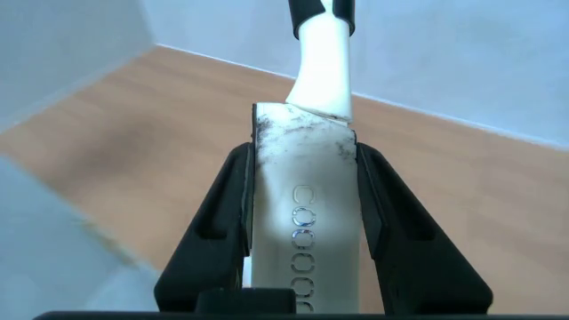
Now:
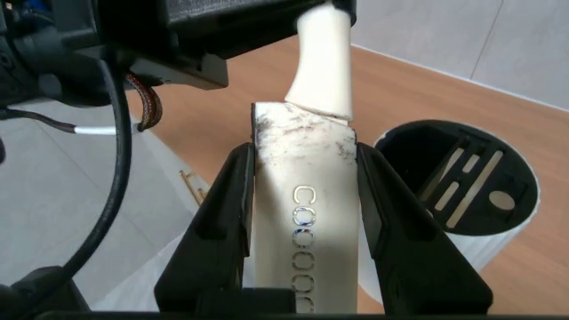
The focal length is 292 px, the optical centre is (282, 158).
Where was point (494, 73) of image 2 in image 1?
[373, 86]
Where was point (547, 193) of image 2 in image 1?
[418, 191]
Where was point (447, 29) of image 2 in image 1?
hidden
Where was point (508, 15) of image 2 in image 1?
[371, 38]
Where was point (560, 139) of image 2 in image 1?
[428, 140]
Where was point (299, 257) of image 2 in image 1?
moved
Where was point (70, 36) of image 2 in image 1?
moved
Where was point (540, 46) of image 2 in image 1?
[400, 63]
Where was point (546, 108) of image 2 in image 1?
[417, 113]
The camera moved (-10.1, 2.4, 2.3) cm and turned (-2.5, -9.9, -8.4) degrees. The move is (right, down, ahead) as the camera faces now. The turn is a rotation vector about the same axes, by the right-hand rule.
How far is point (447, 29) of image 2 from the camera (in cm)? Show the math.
Match in image 1: hidden, so can't triangulate
Depth by eye ≈ 65.9 cm
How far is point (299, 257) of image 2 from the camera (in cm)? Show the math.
Match in image 1: it moved, so can't triangulate
Depth by eye ≈ 11.2 cm
